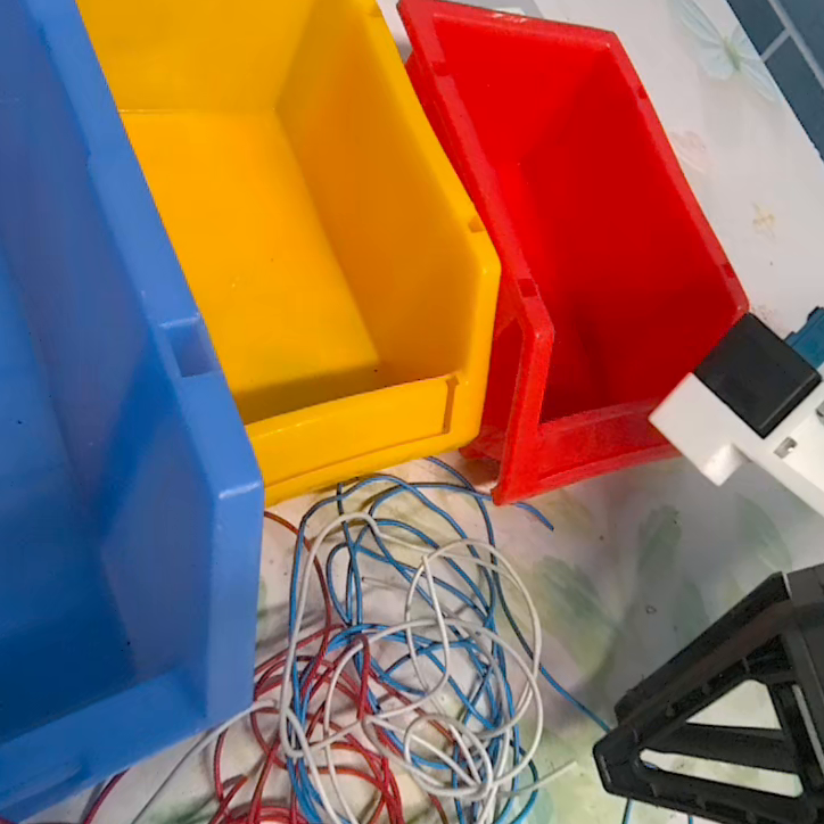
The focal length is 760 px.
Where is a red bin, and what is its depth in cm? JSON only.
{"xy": [619, 295], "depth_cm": 35.8}
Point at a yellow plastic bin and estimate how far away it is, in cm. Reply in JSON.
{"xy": [316, 205], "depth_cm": 32.4}
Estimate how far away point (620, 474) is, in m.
0.353
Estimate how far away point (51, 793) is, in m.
0.165
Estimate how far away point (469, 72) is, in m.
0.327
